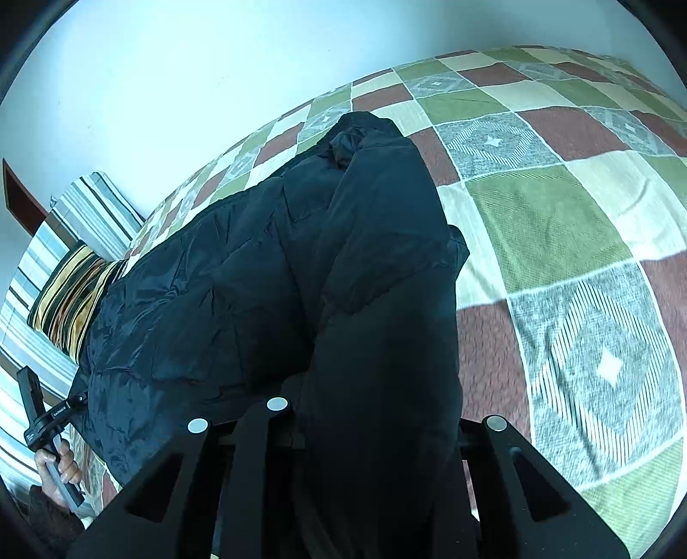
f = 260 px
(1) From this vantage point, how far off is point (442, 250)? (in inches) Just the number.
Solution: 3.8
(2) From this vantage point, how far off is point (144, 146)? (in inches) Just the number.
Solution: 23.4
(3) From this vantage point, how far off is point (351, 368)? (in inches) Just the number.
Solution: 3.1
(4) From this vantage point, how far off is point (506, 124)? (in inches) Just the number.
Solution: 7.4
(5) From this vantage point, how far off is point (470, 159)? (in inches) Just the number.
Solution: 7.2
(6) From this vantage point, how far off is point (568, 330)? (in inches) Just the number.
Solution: 3.7
